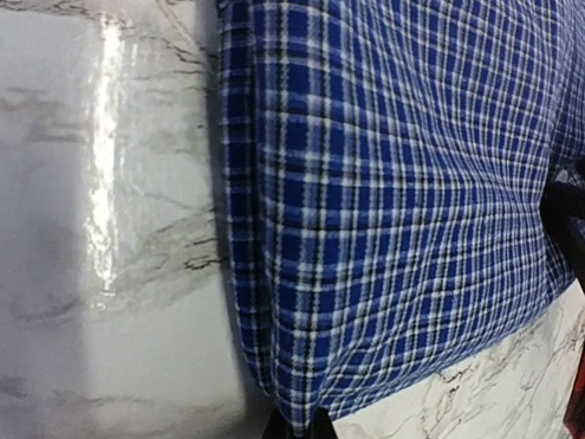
Less than 3 cm from the camera: is that where the point at x=353, y=18 is? no
Find the distance between the point at x=303, y=32 and the camera. I need it in centimeters. Round it. Seen from the camera, the point at x=303, y=32 lies at a depth of 6 cm.
Find the depth of the point at x=164, y=11. I need it in centimeters. Round it. The image puts the point at x=164, y=11 at a depth of 7 cm.
how far is the point at x=303, y=32 from the point at x=164, y=11 in real life
I need it in centimeters. Round it. Measured point to point, the point at x=164, y=11 and the point at x=303, y=32 are 3 cm apart.
Give me the depth of the point at x=220, y=114. I need it in centimeters. Round it. From where the picture was taken, the point at x=220, y=114 is about 8 cm away.
